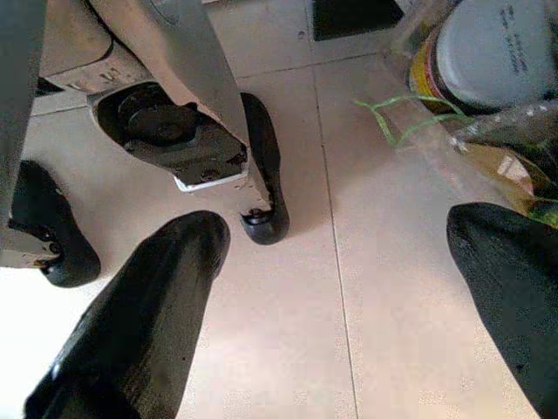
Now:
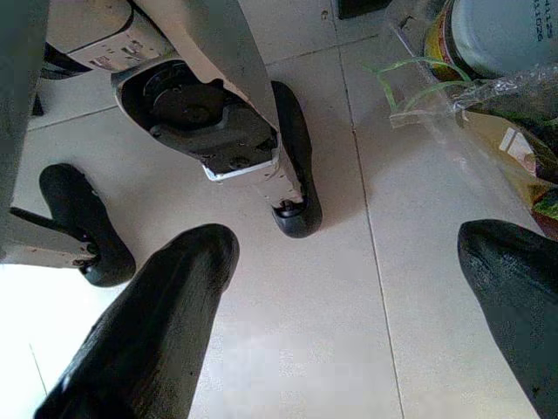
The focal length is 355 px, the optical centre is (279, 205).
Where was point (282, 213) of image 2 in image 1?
[251, 220]
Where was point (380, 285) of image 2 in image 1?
[342, 293]
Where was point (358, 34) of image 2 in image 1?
[330, 55]
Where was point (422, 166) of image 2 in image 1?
[384, 181]
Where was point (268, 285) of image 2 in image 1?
[234, 291]
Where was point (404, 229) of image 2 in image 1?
[366, 240]
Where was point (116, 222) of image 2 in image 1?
[83, 222]
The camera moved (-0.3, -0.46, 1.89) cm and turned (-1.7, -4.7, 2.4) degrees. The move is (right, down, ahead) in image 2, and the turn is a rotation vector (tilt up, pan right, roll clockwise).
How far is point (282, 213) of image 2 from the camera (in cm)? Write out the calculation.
Same point in image 1: (251, 220)
Lens distortion: small
Corrected for the turn = (251, 220) rotated by (1.7, 4.7, -2.4) degrees = (281, 210)
Parallax in y = 210 - 213 = -3 px, too small to triangulate
Depth ≈ 50.1 cm
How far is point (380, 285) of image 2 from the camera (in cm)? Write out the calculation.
Same point in image 1: (342, 293)
Lens distortion: small
Corrected for the turn = (342, 293) rotated by (1.7, 4.7, -2.4) degrees = (375, 280)
Parallax in x = 375 - 380 = -5 px, too small to triangulate
Depth ≈ 55.8 cm
